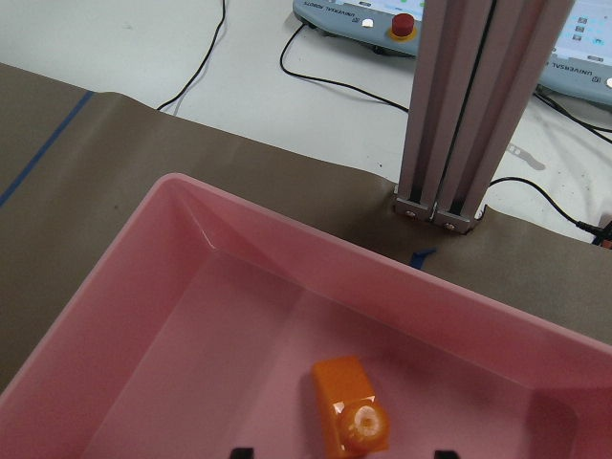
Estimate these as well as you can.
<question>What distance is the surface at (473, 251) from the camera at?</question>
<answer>About 14.1 inches from the camera.</answer>
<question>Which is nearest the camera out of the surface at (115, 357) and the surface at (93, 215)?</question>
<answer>It looks like the surface at (115, 357) is nearer.</answer>
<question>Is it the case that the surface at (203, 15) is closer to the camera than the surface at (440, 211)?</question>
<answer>no</answer>
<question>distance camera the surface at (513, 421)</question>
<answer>11.8 inches, roughly.</answer>
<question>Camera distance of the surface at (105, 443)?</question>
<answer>Approximately 12.7 inches.</answer>
